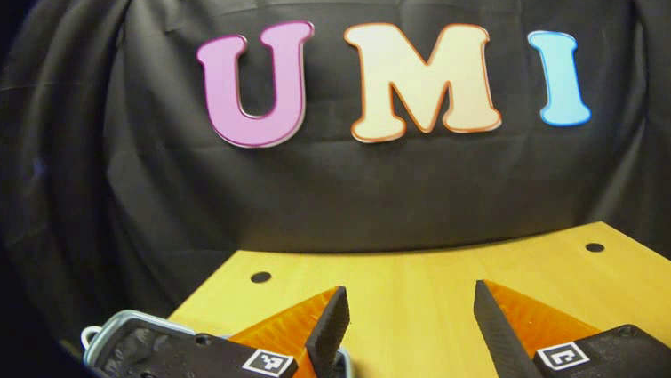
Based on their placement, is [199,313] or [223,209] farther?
[223,209]

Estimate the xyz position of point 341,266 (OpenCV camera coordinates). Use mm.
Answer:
(8, 208, 655)

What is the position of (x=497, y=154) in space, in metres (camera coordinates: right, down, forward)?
(0.362, -0.085, 0.560)

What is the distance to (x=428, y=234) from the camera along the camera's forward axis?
0.663 meters

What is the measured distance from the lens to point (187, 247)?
0.773 meters

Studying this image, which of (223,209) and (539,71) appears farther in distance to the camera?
(223,209)

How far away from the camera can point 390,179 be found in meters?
0.623

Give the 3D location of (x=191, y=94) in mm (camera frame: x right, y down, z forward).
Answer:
(-382, -250, 623)

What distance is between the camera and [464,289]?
19.46 inches

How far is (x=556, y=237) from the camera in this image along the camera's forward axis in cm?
58.2

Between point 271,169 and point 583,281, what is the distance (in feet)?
2.461

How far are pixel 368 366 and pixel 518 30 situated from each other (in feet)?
2.705

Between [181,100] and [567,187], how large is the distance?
3.418ft

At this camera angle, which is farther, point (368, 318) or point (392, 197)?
point (392, 197)

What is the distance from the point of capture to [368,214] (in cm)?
66.5

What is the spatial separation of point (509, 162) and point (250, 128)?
0.608 m

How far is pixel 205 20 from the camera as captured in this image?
0.568 metres

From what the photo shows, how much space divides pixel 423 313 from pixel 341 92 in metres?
0.525

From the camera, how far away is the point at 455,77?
0.524 meters

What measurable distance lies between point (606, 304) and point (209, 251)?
0.979m

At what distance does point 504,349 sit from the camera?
7.9 cm
